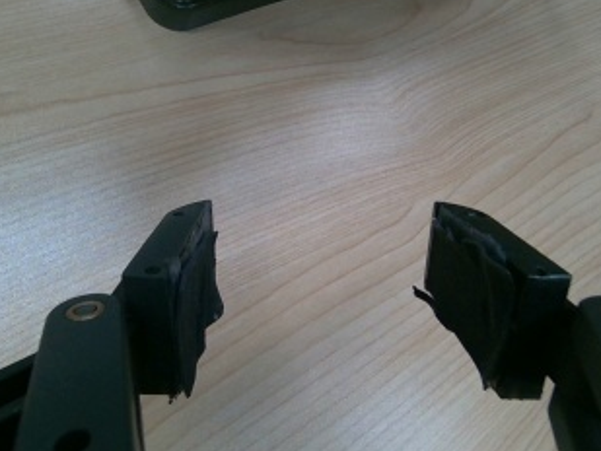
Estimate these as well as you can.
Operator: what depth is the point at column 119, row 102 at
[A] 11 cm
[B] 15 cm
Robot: B
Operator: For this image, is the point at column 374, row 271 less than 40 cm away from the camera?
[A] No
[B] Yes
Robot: B
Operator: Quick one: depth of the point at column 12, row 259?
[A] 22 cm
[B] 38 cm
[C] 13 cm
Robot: C
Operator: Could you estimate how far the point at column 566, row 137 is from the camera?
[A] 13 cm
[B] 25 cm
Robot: B
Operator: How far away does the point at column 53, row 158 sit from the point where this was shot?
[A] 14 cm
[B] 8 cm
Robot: A
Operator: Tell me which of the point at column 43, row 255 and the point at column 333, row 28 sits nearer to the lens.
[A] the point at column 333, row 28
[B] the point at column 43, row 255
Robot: B
